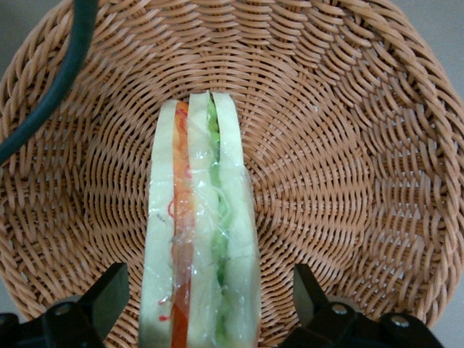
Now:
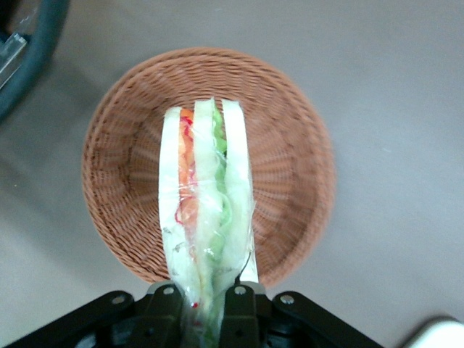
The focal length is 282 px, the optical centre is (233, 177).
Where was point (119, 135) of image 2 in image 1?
[63, 116]
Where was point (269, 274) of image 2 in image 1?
out of view
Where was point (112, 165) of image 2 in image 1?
[49, 172]
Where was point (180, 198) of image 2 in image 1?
moved
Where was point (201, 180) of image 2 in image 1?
moved
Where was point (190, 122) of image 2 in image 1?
moved
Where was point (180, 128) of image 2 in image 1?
moved
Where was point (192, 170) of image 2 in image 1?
moved
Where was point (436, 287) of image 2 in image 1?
out of view
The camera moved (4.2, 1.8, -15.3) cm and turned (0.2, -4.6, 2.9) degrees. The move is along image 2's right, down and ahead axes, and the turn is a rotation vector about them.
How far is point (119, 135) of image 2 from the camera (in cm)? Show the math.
Same point in image 1: (63, 116)
Lens distortion: small
Without the rotation = (63, 116) rotated by (-0.2, 4.6, -2.9) degrees = (90, 127)
Disparity in x = 90 - 119 = -29 px
Pixels from centre = 90 - 233 = -143 px
Depth = (focal length × move right - pixels from centre × move ahead) / disparity = (282 × 4.2 - (-143) × (-15.3)) / (-29) = (1184.4 - 2187.9) / (-29) = -1003.5 / (-29) = 34.6 cm
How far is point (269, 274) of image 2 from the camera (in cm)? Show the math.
Same point in image 1: out of view, so can't triangulate
Depth ≈ 32.9 cm
